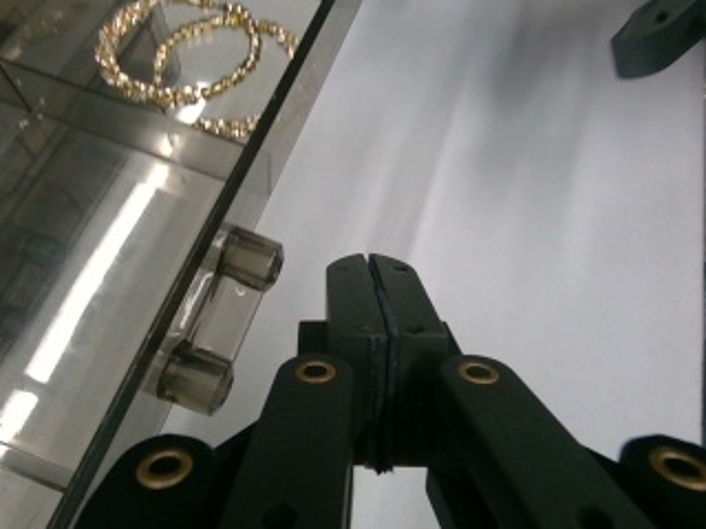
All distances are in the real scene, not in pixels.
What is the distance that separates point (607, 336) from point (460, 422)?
14.2 cm

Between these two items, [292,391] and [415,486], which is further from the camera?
[415,486]

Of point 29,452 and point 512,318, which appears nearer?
point 29,452

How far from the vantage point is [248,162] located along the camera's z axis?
3.45 inches

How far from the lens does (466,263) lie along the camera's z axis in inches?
7.49

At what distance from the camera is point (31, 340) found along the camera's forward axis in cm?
16.3

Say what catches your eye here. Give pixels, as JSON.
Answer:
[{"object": "clear bar handle", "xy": [221, 331]}, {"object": "gold bead chain", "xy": [177, 56]}]

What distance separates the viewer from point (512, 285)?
0.617ft

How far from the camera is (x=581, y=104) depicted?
22.8 centimetres

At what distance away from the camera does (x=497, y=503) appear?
0.182ft

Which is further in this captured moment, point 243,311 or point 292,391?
point 243,311

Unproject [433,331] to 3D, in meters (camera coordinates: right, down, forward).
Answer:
(0.013, 0.011, 0.081)

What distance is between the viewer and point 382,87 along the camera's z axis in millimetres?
223

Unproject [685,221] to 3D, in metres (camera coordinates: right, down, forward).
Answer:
(0.137, -0.018, 0.206)

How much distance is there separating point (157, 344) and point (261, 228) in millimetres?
114

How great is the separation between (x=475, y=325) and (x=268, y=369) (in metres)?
0.078

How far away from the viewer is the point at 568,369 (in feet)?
0.578
